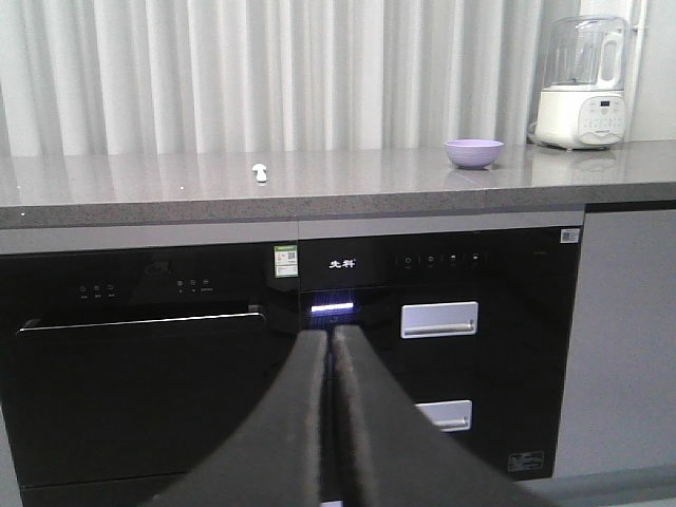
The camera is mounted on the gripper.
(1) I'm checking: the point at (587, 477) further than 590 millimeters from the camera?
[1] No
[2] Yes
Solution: 2
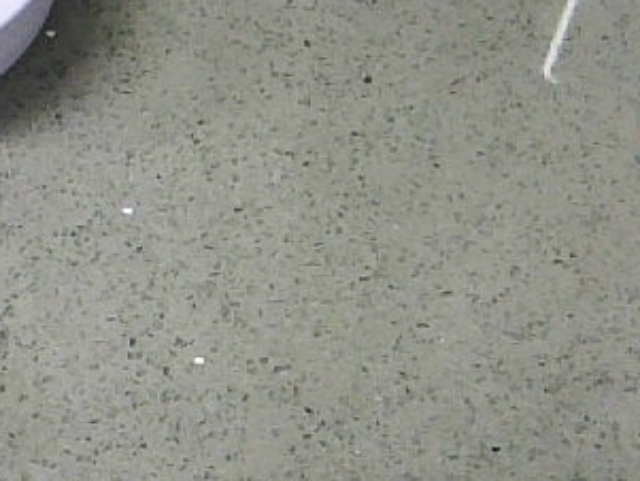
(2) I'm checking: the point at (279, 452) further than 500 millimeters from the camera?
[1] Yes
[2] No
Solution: 2
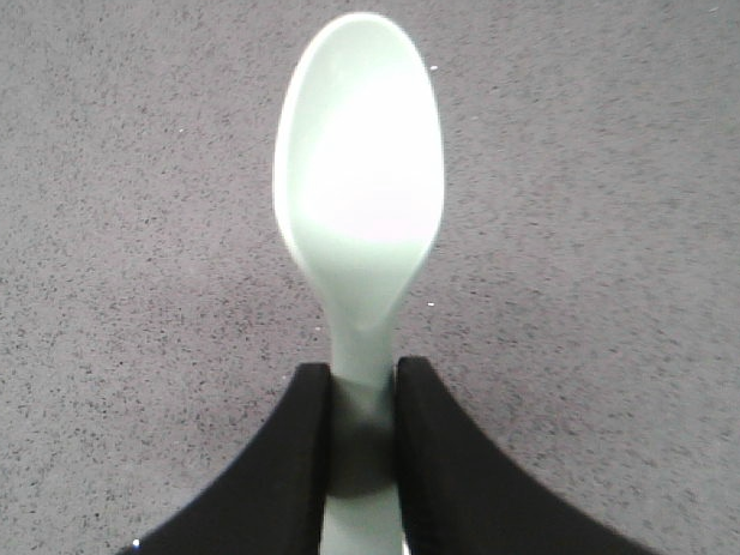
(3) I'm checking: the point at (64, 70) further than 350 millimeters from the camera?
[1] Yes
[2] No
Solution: 1
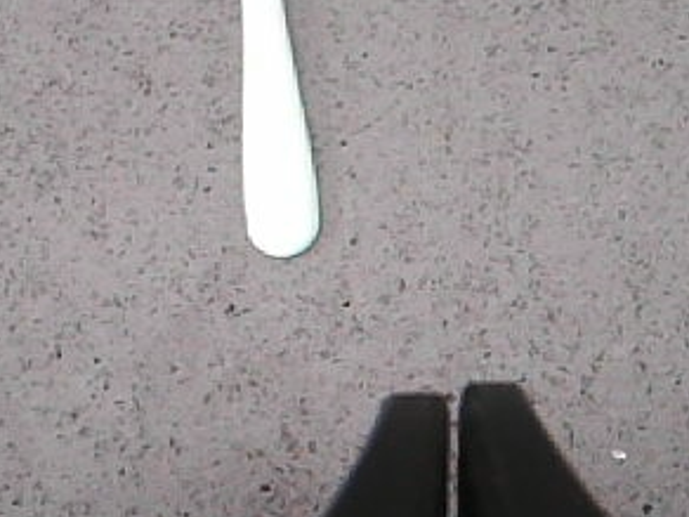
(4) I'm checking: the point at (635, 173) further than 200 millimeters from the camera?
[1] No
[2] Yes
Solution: 2
